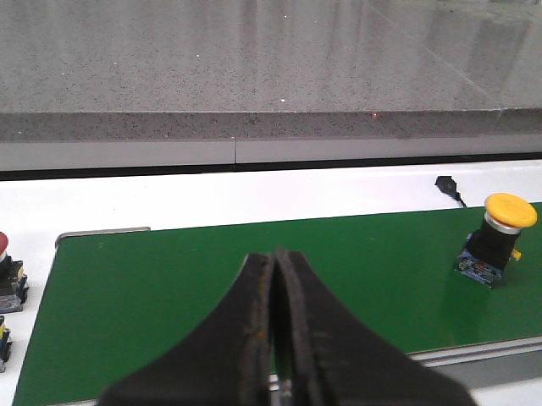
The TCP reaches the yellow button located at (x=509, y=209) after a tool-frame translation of 19.6 cm to the right, 6.6 cm down and 21.3 cm forward.
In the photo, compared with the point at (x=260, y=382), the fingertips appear higher.
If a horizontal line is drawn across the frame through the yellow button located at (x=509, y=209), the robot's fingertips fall below it.
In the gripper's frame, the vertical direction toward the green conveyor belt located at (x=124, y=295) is down.
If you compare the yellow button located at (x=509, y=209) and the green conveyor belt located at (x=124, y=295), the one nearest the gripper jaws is the green conveyor belt.
